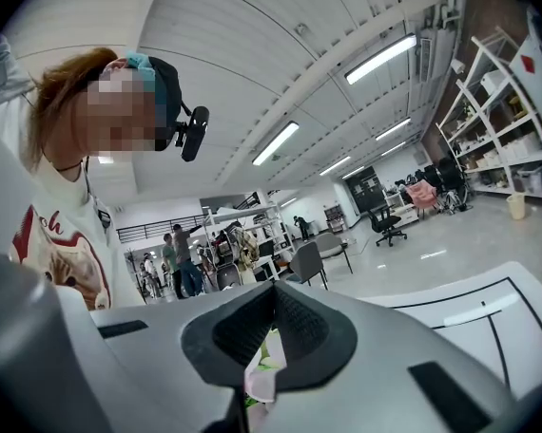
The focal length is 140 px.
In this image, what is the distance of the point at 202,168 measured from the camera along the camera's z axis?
2902 millimetres

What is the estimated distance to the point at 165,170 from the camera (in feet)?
7.90

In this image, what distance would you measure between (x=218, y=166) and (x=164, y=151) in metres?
1.28

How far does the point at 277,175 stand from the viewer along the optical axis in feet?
15.18

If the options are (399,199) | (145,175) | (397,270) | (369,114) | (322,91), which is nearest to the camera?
(397,270)

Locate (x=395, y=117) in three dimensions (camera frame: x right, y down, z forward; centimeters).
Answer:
(373.4, -297.2, 288.9)

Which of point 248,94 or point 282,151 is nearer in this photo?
point 248,94

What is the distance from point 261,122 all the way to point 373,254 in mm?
3171

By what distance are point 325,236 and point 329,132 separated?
9.063 feet

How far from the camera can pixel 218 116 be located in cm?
179.6

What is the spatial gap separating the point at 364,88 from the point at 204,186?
431.1 cm

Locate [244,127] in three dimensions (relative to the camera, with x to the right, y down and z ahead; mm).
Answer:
(-468, -1554, 2238)

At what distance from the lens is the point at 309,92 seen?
183.0 centimetres

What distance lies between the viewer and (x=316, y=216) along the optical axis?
4.70 meters

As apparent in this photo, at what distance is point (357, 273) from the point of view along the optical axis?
78.89 inches

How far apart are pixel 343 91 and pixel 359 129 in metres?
1.90

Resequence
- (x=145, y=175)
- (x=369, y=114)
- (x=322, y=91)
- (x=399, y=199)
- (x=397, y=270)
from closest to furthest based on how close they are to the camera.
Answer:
(x=397, y=270) < (x=322, y=91) < (x=145, y=175) < (x=369, y=114) < (x=399, y=199)

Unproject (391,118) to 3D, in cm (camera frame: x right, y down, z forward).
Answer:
(358.4, -291.7, 292.7)

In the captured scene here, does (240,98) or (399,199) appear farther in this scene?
(399,199)

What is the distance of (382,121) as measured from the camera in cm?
305.0

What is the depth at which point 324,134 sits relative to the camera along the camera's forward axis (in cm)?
322.2

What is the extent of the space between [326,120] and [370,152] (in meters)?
2.81
